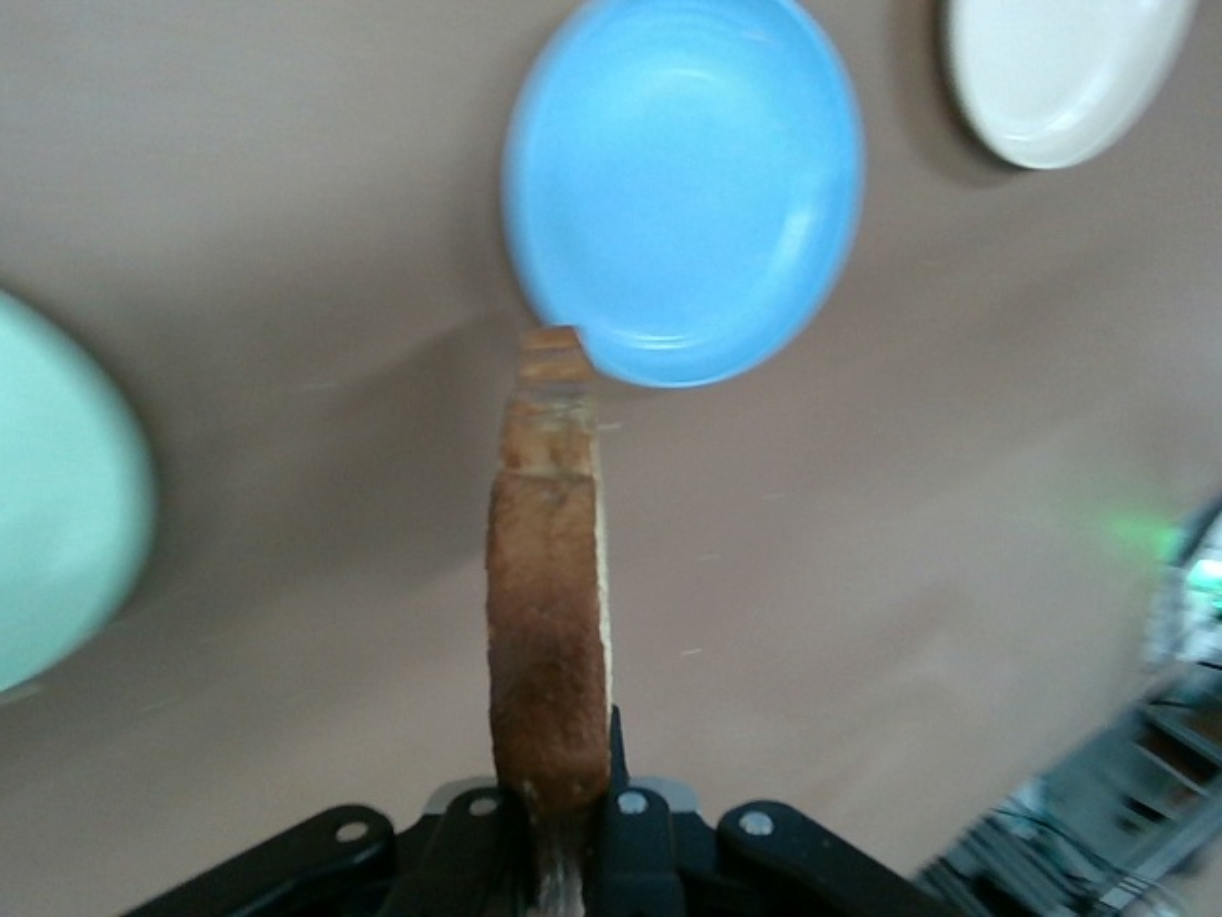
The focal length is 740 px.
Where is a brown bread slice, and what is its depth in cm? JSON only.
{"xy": [548, 612], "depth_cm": 11.8}
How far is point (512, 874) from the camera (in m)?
0.114
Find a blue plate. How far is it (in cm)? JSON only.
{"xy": [686, 182], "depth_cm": 38.3}
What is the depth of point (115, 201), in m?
0.299
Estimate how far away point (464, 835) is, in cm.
10.8
